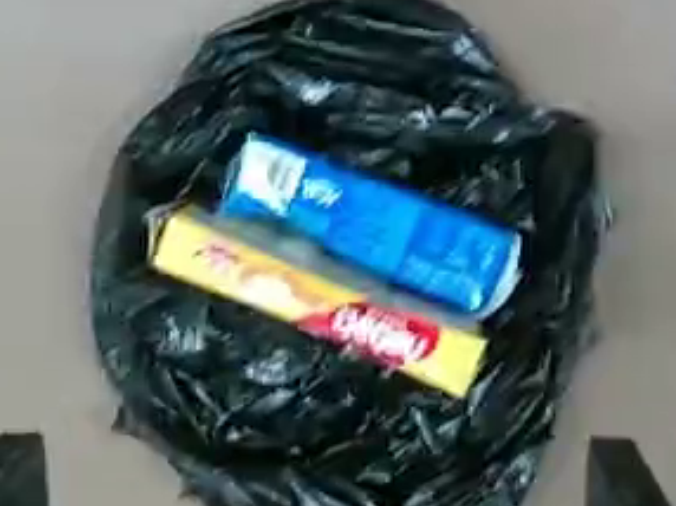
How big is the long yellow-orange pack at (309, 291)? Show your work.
Actual span ≈ 20.6 cm
Edge pixels: (153, 225), (477, 362)
Apparent span = √((477 − 153)² + (362 − 225)²) = 352 px
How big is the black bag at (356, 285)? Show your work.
Actual span ≈ 33.1 cm
Edge pixels: (187, 486), (519, 92)
Apparent span = √((519 − 187)² + (486 − 92)²) = 515 px
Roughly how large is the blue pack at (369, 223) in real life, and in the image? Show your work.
Actual span ≈ 18.4 cm
Edge pixels: (233, 167), (513, 282)
Apparent span = √((513 − 233)² + (282 − 167)²) = 303 px
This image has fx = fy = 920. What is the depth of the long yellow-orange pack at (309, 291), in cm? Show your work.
Depth = focal length × actual span / apparent span = 920 × 20.6 / 352 = 53.8 cm
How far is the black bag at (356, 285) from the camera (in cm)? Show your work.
Depth = focal length × actual span / apparent span = 920 × 33.1 / 515 = 59.1 cm
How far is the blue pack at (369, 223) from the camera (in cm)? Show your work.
Depth = focal length × actual span / apparent span = 920 × 18.4 / 303 = 55.9 cm
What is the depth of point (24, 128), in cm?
61.6
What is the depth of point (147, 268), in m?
0.591
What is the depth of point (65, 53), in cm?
60.8
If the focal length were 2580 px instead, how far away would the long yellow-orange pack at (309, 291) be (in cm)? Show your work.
Depth = focal length × actual span / apparent span = 2580 × 20.6 / 352 = 151.0 cm
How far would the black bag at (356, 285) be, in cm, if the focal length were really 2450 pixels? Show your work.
Depth = focal length × actual span / apparent span = 2450 × 33.1 / 515 = 157.5 cm
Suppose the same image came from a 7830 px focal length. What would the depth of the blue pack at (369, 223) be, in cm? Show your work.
Depth = focal length × actual span / apparent span = 7830 × 18.4 / 303 = 475.5 cm
